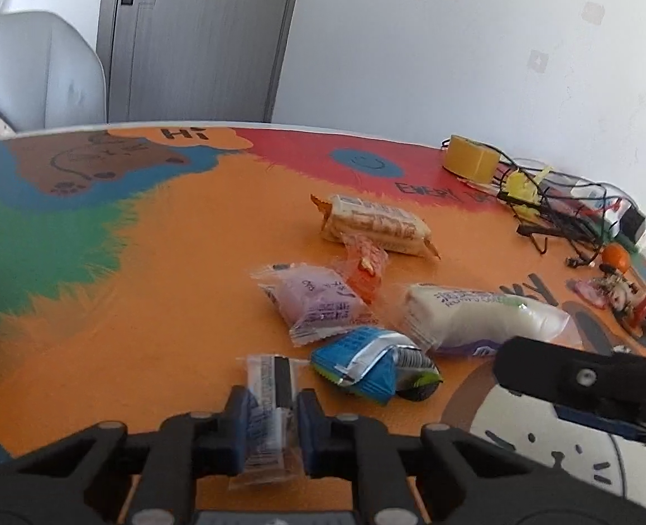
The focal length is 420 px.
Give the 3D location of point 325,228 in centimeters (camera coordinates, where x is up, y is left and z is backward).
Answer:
(2.4, -0.2, -29.6)

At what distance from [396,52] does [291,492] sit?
4.451 feet

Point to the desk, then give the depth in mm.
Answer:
(123, 330), 182 mm

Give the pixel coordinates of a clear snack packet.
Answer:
(271,418)

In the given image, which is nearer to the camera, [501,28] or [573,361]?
[573,361]

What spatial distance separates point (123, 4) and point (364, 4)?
98.5 cm

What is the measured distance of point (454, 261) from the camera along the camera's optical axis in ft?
1.098

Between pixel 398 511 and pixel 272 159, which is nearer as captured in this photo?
pixel 398 511

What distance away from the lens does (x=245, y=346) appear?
7.70 inches

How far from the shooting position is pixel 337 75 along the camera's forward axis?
150.3 cm

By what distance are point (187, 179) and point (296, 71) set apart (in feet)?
5.337

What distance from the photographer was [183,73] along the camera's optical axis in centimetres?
168.8

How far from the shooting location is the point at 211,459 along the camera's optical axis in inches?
3.53

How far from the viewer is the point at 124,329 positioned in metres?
0.182

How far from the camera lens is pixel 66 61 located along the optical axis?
0.675 m

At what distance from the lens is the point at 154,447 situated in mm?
77

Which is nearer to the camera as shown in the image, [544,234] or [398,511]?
[398,511]

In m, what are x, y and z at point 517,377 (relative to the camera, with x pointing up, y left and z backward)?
(-0.036, -0.065, -0.122)

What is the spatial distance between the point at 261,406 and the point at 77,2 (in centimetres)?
186.2
